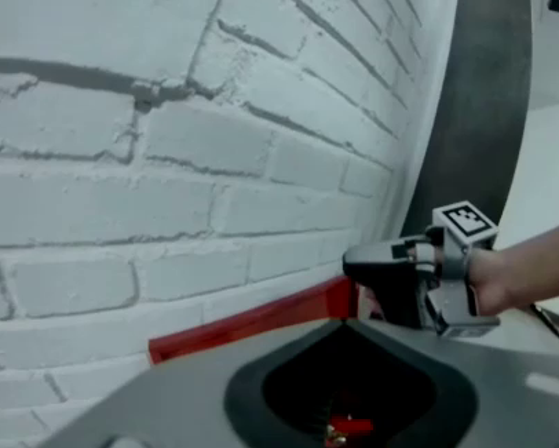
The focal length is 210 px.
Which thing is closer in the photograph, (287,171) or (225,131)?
(225,131)

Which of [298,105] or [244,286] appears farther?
[244,286]

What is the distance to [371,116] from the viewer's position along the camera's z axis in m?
0.277

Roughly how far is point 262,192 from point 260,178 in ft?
0.049

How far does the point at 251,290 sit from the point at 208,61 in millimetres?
242

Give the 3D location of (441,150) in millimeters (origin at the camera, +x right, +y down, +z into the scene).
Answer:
(345, -163, 348)

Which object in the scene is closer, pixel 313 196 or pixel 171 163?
pixel 171 163

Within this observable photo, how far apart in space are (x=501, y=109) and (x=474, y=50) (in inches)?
6.45

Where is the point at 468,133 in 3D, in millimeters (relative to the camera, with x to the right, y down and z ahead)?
(384, -195, 296)

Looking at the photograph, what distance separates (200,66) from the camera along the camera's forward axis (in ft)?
0.455

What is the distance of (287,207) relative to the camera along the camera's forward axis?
250 mm

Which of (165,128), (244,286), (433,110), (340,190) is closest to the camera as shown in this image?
(165,128)

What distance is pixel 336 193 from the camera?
0.971 feet

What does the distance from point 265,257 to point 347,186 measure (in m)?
0.164

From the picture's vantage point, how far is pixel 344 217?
0.329m

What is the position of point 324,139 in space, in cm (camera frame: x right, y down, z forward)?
(5.3, -10.6, 24.4)

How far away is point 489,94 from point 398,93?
8.81 inches

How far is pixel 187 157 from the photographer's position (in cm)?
16.6

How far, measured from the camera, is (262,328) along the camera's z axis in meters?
0.295

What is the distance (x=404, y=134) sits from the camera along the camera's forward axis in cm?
34.7

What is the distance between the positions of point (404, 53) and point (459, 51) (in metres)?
0.210

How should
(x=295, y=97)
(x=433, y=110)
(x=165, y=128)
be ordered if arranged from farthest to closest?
(x=433, y=110)
(x=295, y=97)
(x=165, y=128)

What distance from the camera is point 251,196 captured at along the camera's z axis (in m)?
0.216
